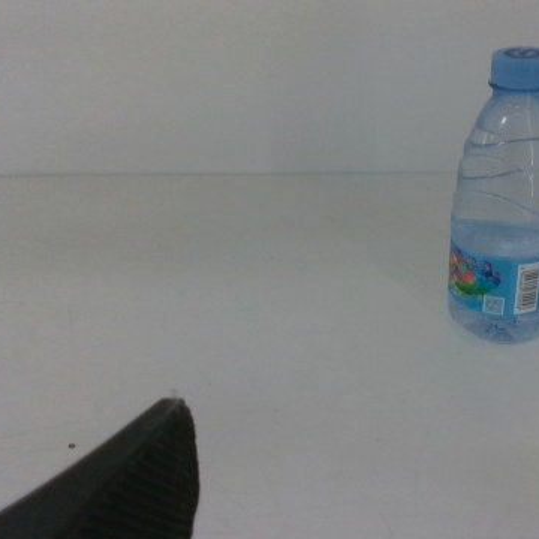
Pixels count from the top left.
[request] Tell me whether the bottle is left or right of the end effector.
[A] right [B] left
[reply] A
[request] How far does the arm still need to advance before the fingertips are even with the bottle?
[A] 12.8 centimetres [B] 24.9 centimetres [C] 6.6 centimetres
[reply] B
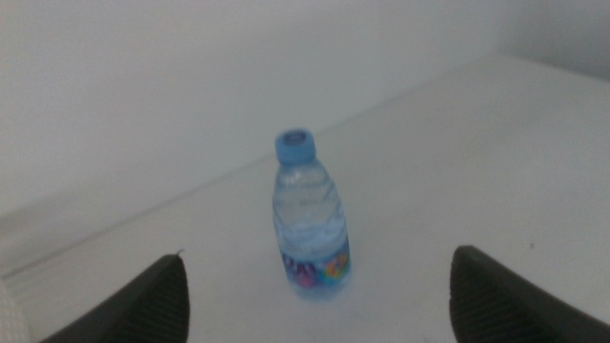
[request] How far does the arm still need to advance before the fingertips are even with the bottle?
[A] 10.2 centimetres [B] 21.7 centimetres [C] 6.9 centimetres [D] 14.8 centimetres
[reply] B
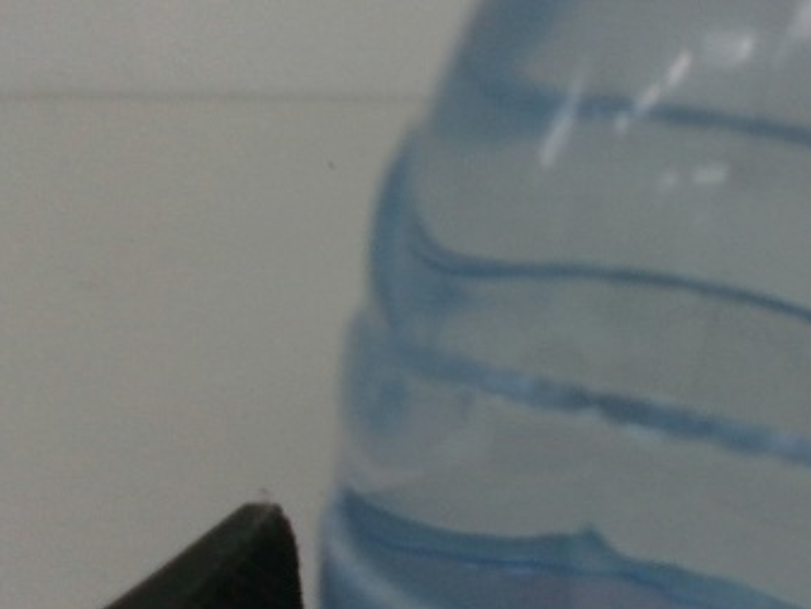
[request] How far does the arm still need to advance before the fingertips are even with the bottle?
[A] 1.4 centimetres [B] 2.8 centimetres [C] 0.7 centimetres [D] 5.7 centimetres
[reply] D
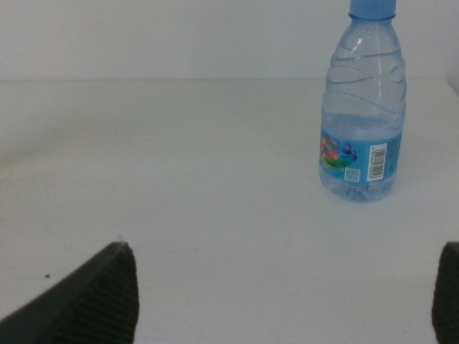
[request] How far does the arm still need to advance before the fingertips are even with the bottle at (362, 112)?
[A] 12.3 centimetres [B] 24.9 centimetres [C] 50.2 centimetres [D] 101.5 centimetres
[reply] B
